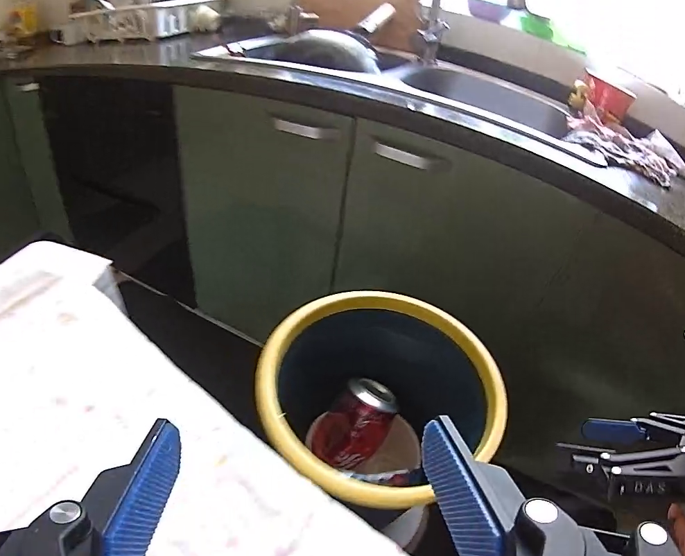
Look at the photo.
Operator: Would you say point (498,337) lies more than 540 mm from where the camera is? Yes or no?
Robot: yes
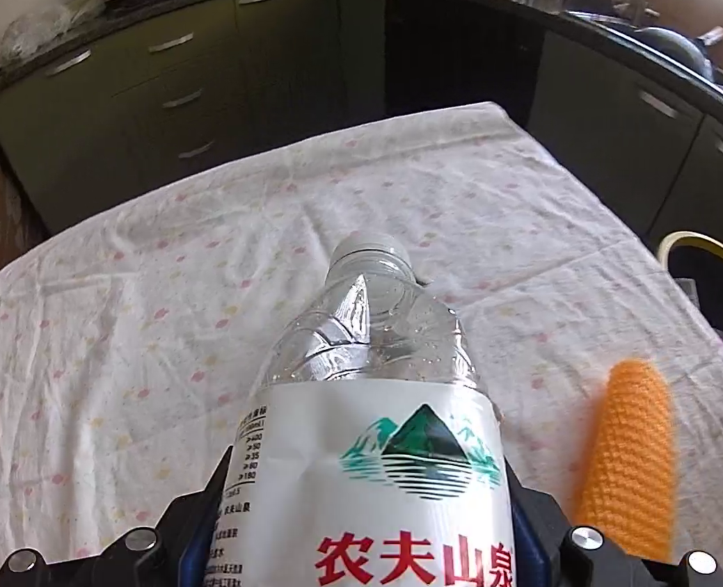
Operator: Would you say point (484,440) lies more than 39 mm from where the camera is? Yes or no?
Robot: yes
